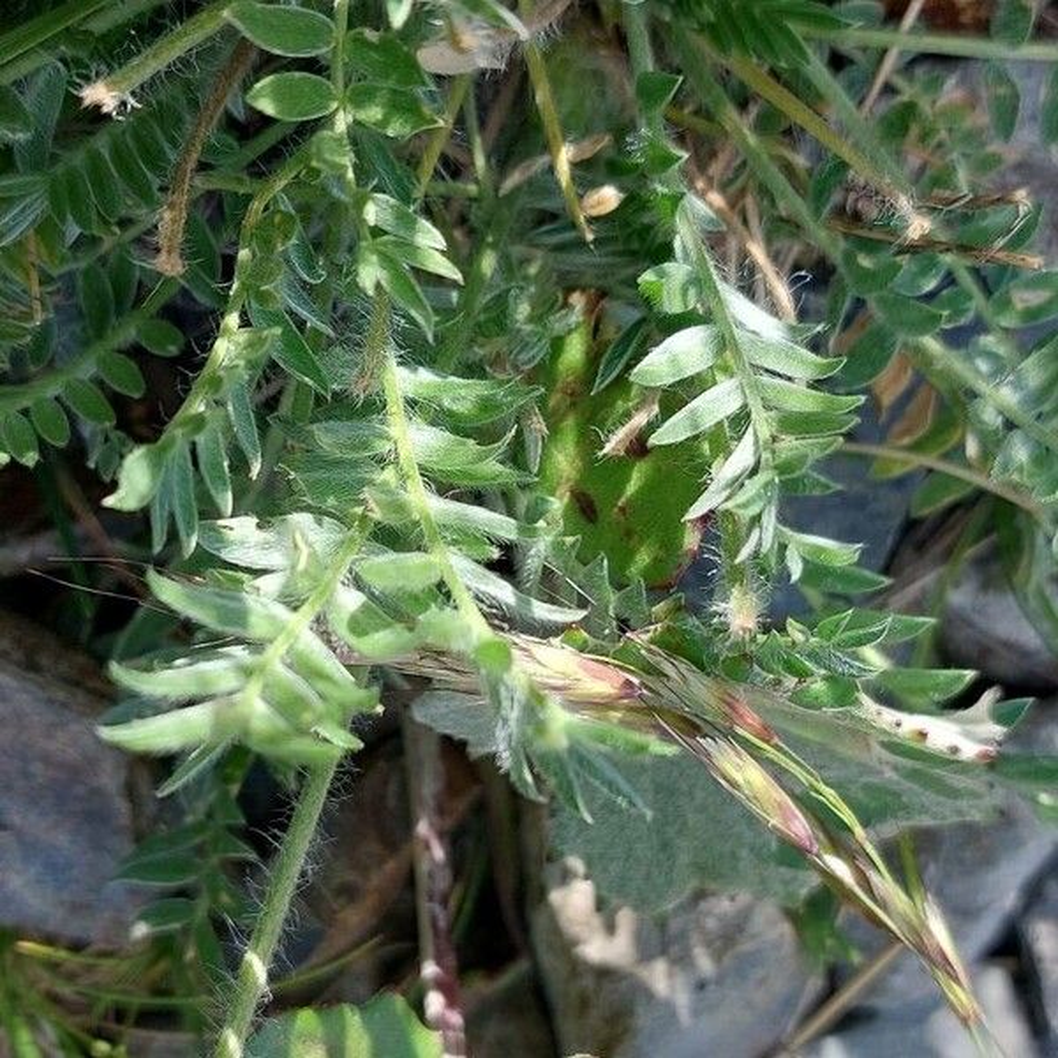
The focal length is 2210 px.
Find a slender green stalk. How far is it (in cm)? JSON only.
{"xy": [415, 473], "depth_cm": 18.5}
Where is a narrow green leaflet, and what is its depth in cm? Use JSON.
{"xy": [702, 413], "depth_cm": 20.0}
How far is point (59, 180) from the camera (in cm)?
20.8
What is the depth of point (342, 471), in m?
0.192
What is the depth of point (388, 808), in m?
0.300
